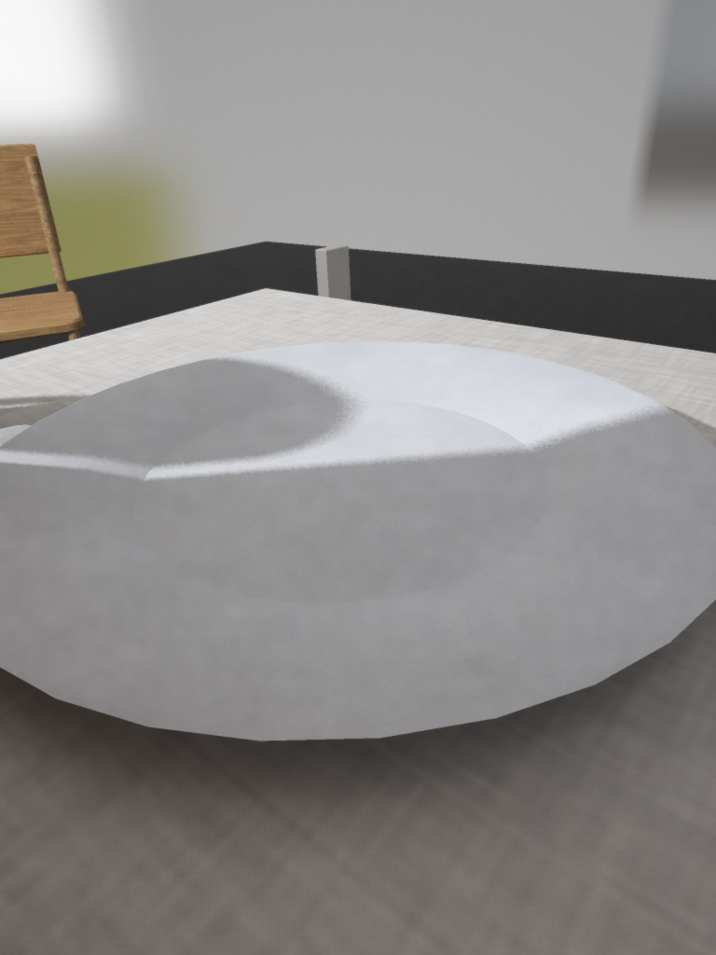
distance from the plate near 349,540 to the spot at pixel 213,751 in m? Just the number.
0.076
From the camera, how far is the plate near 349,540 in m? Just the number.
0.195
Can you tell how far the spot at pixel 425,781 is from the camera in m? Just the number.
0.126
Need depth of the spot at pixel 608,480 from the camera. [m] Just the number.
0.209
